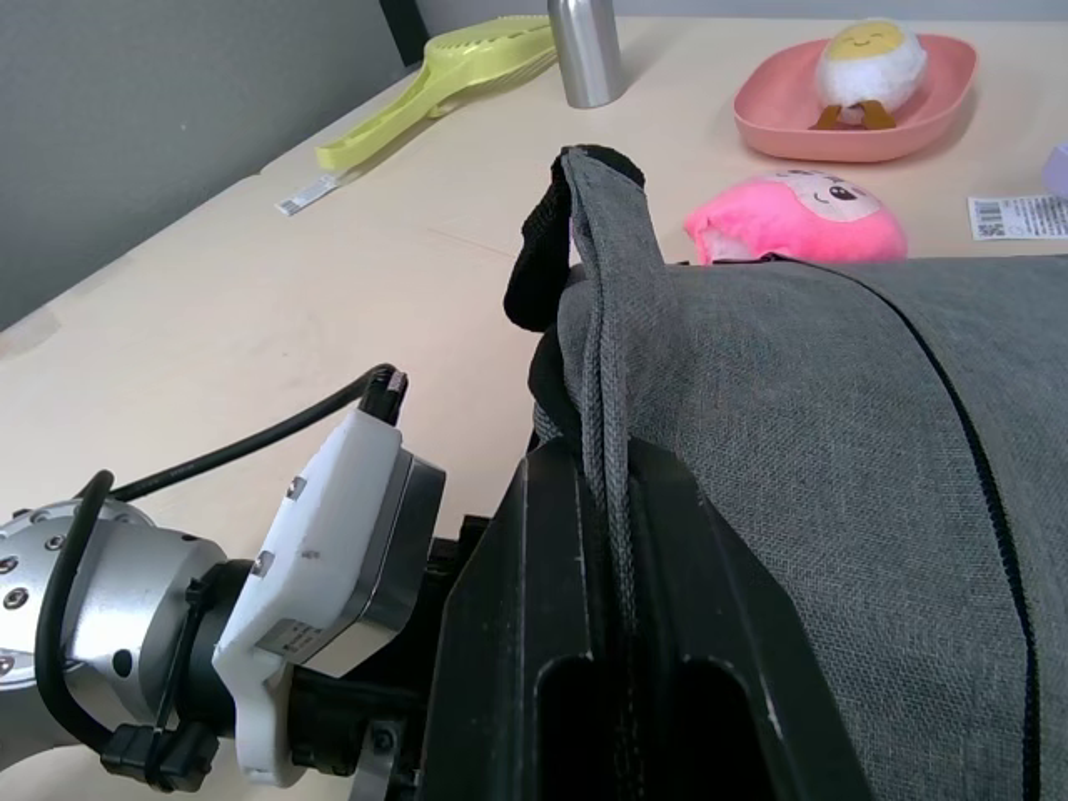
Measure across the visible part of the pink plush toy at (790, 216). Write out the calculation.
Physical size ≈ 10.0 cm
Endpoints: (686, 219), (891, 214)
Apparent size = sqrt((891 - 686)^2 + (219 - 214)^2) = 205 px
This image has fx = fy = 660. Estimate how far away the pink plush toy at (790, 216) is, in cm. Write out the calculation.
Depth = focal length * physical size / apparent size = 660 * 10.0 / 205 = 32.2 cm
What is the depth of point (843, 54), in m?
0.443
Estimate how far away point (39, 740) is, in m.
0.177
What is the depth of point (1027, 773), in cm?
8.9
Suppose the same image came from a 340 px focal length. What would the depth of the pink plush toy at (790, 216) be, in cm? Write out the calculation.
Depth = focal length * physical size / apparent size = 340 * 10.0 / 205 = 16.6 cm
